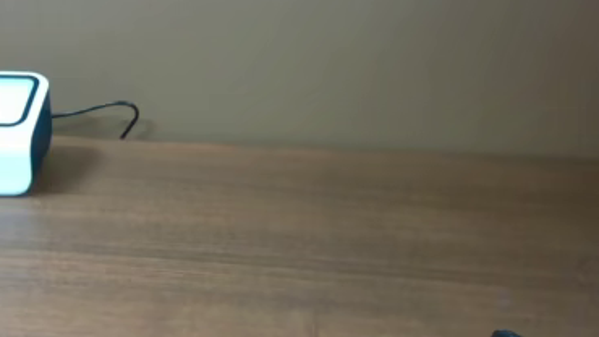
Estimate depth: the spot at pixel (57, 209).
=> Somewhere near 45.9 cm.
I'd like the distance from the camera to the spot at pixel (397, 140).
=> 66.0 cm or so.
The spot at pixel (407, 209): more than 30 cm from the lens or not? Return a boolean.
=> True
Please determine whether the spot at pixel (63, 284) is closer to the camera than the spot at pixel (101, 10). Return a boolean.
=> True
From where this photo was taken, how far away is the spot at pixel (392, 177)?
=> Close to 59.0 cm.
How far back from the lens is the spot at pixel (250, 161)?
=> The depth is 59.2 cm.
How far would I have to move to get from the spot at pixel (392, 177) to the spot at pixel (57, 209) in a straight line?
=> Looks like 34.8 cm.
